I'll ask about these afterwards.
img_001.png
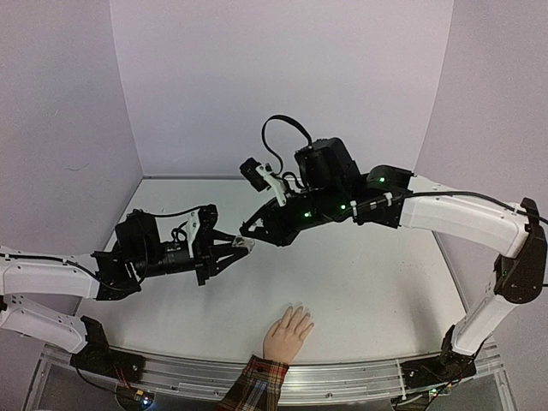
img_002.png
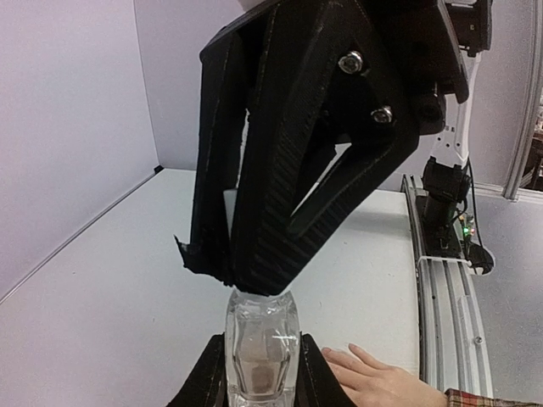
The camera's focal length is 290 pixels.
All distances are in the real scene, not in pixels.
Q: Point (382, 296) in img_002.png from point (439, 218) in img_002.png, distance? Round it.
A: Estimated: 21 cm.
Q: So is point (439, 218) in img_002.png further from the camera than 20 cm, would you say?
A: Yep
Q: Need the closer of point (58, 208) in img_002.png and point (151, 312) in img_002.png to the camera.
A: Point (151, 312) in img_002.png, I think.
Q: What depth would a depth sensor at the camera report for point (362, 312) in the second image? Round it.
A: Estimated at 38 cm.
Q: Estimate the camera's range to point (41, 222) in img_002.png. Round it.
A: Point (41, 222) in img_002.png sits about 53 cm away.
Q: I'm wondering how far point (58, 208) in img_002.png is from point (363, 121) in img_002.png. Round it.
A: It comes to 72 cm.
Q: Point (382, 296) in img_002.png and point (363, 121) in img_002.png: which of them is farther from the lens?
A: I think point (382, 296) in img_002.png.
